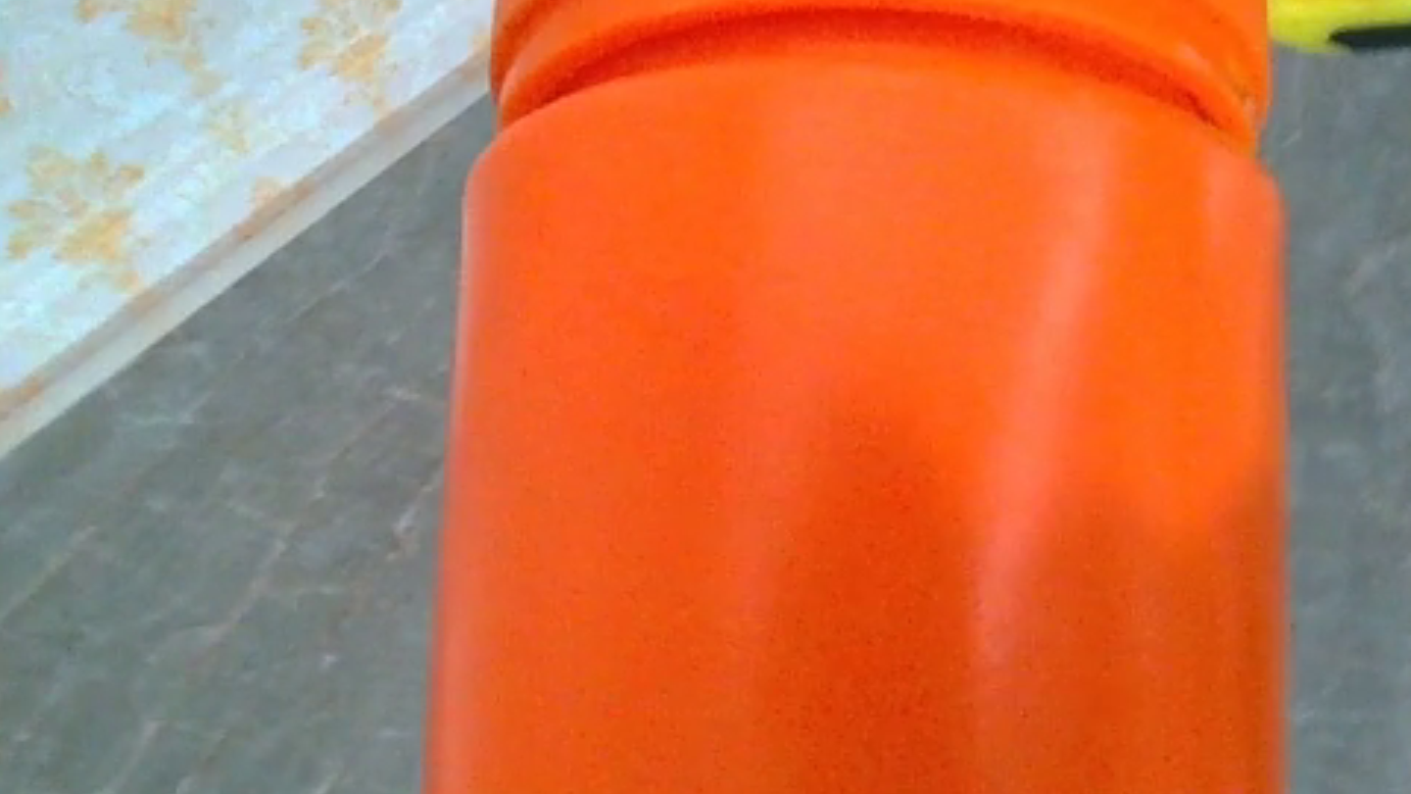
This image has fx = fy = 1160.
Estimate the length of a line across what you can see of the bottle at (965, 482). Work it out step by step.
Real size ≈ 4.5 cm
Edge pixels: (451, 482), (1280, 482)
Size in the image = 1280 - 451 = 829 px
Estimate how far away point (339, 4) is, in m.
0.514
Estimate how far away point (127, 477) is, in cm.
41.6
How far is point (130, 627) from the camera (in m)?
0.377
